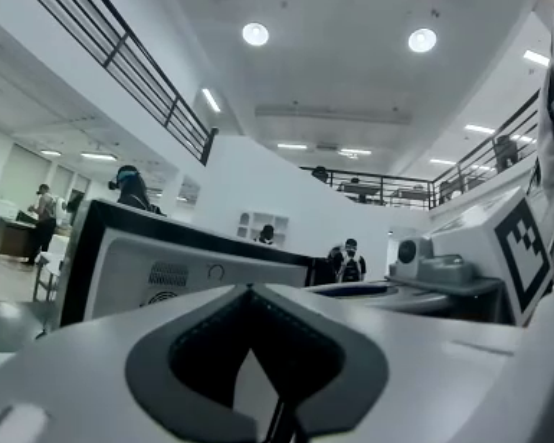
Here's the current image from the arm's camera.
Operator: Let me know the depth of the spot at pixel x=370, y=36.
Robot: Estimated at 3.50 meters.
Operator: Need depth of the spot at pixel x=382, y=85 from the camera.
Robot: It's about 4.76 meters away.
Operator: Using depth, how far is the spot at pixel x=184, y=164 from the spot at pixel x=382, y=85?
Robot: 5.34 meters
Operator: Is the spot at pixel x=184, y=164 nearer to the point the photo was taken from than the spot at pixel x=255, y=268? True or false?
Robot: False.
